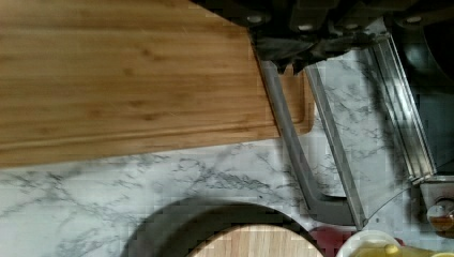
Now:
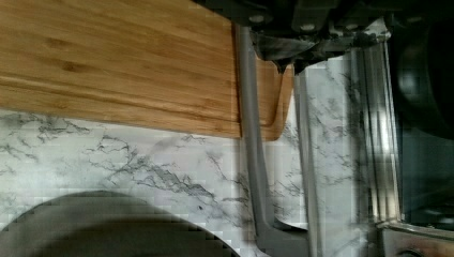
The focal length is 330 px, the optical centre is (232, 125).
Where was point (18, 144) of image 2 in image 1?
[126, 178]
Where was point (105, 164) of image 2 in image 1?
[186, 179]
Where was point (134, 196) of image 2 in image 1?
[211, 197]
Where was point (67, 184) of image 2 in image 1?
[164, 198]
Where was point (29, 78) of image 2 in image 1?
[125, 132]
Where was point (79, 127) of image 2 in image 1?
[163, 157]
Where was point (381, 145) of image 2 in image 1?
[403, 113]
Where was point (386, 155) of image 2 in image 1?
[409, 122]
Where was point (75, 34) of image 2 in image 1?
[146, 93]
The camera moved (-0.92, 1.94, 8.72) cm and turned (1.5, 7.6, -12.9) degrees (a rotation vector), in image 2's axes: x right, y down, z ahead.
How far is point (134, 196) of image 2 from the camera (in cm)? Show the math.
Same point in image 1: (211, 197)
Lens distortion: small
With the camera's turn undone = (211, 197) rotated by (-1.5, -7.6, 12.9) degrees = (149, 196)
Disparity in x = 149 - 134 = 15 px
Pixels from centre = 149 - 232 = -83 px
Depth = (focal length × move right - pixels from centre × move ahead) / disparity = (330 × (-0.92) - (-83) × 8.72) / 15 = (-303.6 - (-723.76)) / 15 = 420.16 / 15 = 28.0 cm
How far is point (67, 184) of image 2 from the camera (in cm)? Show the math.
Same point in image 1: (164, 198)
Lens distortion: small
With the camera's turn undone = (164, 198) rotated by (-1.5, -7.6, 12.9) degrees = (100, 187)
Disparity in x = 100 - 67 = 33 px
Pixels from centre = 100 - 232 = -132 px
Depth = (focal length × move right - pixels from centre × move ahead) / disparity = (330 × (-0.92) - (-132) × 8.72) / 33 = (-303.6 - (-1151.04)) / 33 = 847.44 / 33 = 25.7 cm
